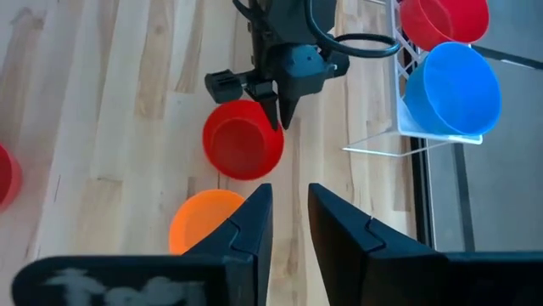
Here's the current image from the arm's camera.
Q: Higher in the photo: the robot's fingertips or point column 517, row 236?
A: the robot's fingertips
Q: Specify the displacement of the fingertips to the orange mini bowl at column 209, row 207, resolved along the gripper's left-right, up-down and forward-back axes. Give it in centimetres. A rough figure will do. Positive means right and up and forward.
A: [-10, -16, 25]
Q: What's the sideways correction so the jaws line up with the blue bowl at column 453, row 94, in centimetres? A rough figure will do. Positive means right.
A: 24
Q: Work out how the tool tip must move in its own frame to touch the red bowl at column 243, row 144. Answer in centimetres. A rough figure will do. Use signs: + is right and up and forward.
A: [-5, -9, 32]
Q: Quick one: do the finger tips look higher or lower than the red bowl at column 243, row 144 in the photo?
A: lower
